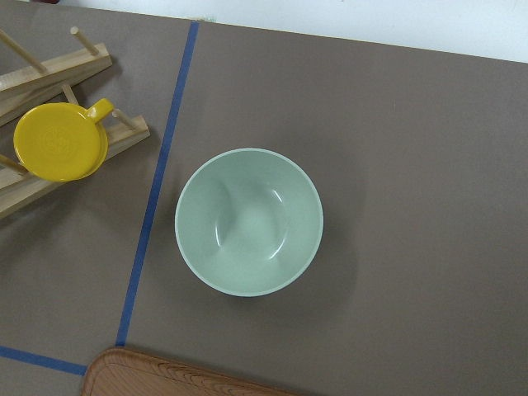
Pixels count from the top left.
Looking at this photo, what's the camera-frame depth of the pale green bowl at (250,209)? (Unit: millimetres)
394 millimetres
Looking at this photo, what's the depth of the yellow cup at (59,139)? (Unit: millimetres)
324 millimetres
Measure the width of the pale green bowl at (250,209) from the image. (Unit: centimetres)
13.3 centimetres
